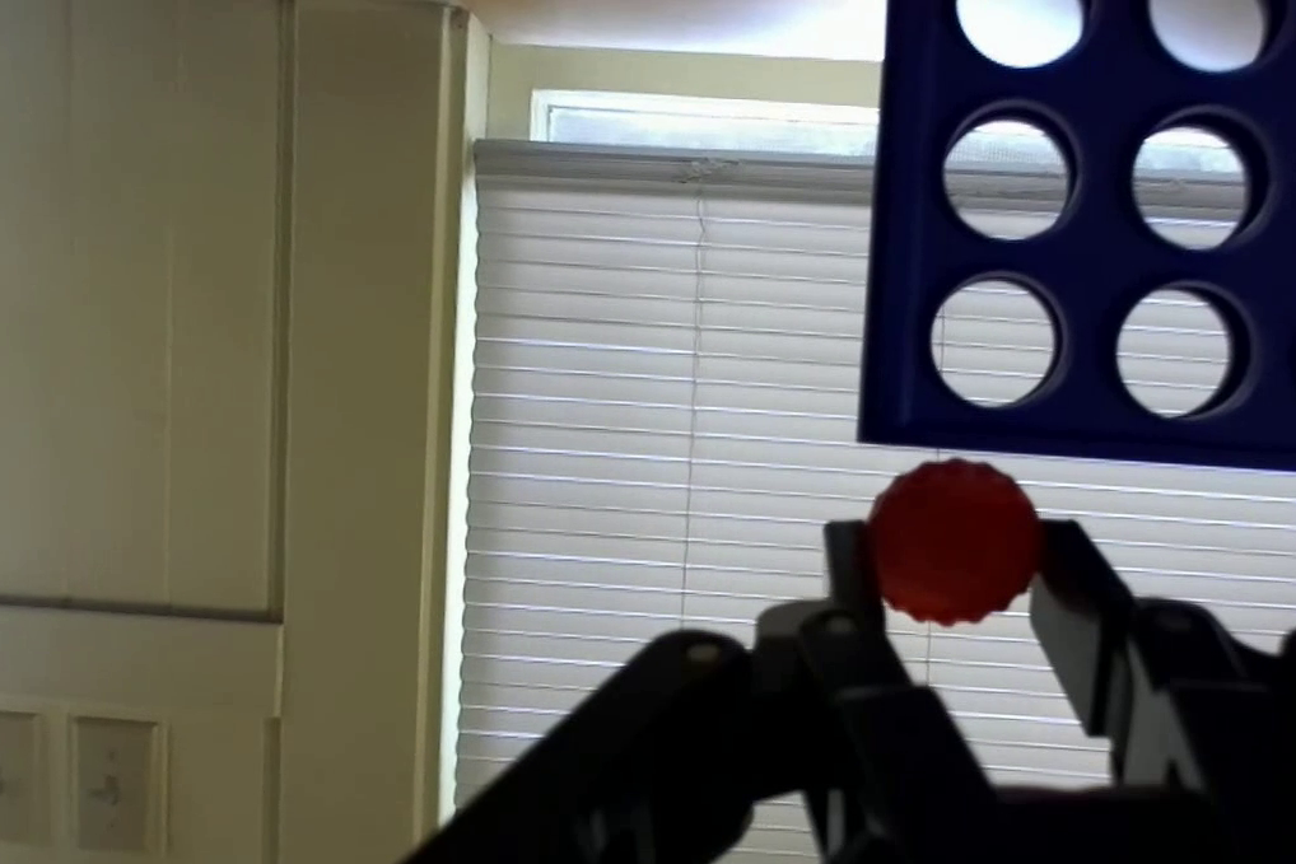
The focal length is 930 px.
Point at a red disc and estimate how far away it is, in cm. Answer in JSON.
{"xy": [955, 532], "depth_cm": 15.4}
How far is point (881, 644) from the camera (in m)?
0.123
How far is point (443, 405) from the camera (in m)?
0.752
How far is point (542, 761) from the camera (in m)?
0.099
